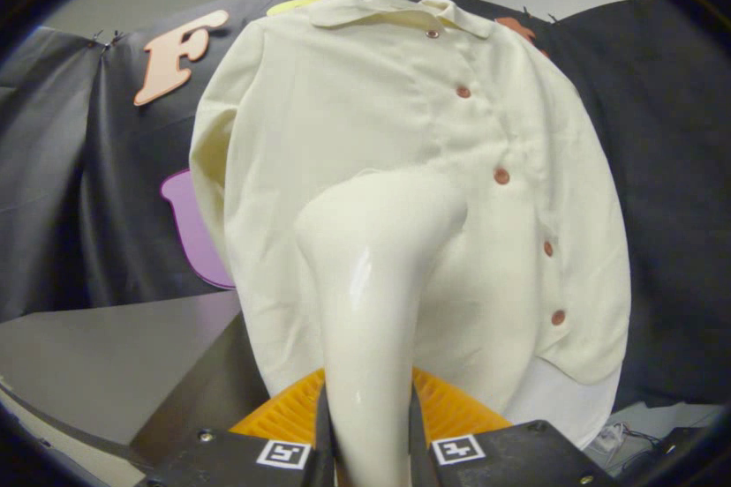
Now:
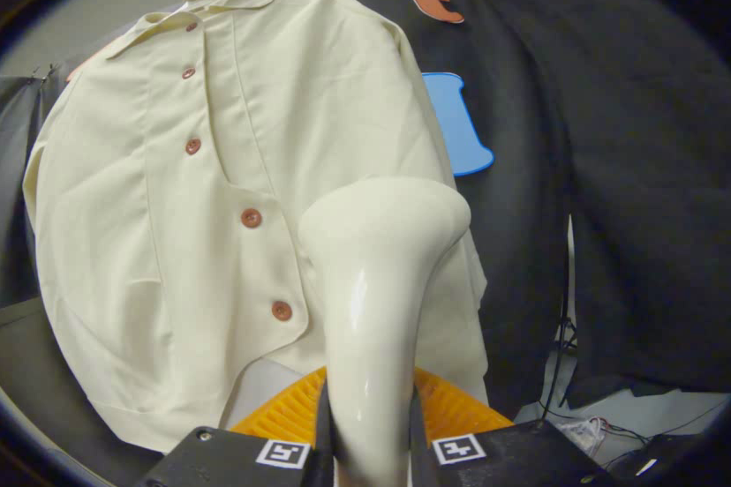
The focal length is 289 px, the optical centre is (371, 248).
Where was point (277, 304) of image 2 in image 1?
[552, 316]
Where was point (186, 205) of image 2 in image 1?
[508, 232]
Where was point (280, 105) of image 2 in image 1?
[545, 156]
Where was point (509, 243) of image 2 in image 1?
hidden
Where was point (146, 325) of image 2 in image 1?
[450, 346]
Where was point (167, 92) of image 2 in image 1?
[446, 104]
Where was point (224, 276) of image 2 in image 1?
[533, 295]
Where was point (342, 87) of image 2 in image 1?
[571, 150]
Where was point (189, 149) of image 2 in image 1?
[498, 179]
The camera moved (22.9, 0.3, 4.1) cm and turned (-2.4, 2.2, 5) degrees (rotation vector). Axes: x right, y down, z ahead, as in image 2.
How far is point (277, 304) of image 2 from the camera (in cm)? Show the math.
Match in image 1: (552, 316)
Lens distortion: too large to triangulate
Depth by eye: about 19.1 cm
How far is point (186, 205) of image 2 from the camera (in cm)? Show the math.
Match in image 1: (508, 232)
Lens distortion: too large to triangulate
Depth by eye: about 17.3 cm
